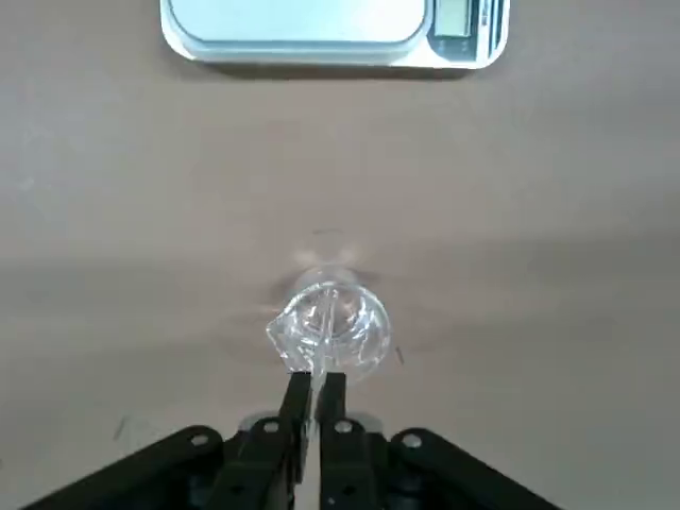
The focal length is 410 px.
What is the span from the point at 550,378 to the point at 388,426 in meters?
0.13

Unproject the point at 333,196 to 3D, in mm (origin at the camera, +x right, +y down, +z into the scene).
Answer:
(-6, -43, 276)

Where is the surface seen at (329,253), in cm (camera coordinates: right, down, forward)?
(-0.8, -0.5, 28.2)

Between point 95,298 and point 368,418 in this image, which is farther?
point 368,418

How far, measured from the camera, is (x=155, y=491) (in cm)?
9.1

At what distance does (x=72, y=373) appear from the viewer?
280 millimetres

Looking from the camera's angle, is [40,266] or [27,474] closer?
[40,266]

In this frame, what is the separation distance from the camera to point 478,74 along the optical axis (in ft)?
0.89

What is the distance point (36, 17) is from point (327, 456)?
0.30 metres

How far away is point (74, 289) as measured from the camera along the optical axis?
0.27m

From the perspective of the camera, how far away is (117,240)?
0.882 ft

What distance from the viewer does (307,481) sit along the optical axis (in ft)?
1.01

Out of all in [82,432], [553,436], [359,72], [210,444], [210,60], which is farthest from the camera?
[553,436]

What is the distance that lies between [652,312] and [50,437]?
17.64 inches

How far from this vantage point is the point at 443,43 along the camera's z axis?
24.5cm

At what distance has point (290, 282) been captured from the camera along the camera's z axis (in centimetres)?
28.3

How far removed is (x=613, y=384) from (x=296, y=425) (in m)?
0.30
